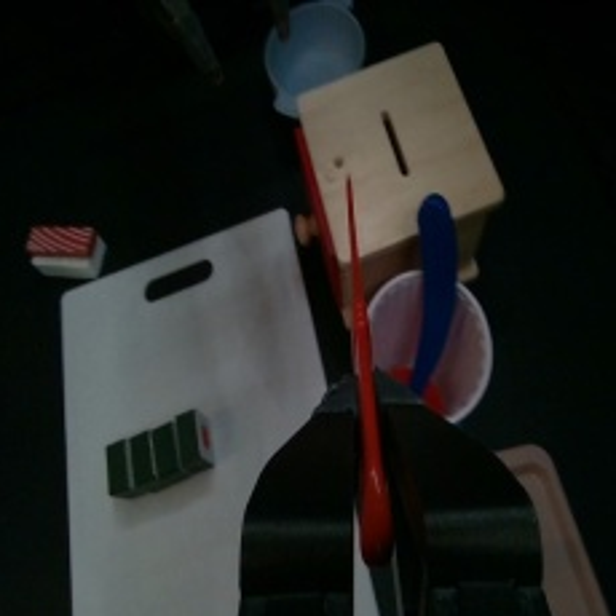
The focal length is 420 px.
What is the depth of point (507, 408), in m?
0.421
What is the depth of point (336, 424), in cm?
10.3
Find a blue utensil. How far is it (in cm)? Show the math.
Pixel: (437, 255)
Edge pixels: (423, 294), (455, 295)
Apparent size = √((455 − 423)² + (295 − 294)²) = 32 px
Real size ≈ 2.4 cm
Distance = focal length × real size / apparent size = 420 × 2.4 / 32 = 31.5 cm
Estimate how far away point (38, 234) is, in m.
0.477
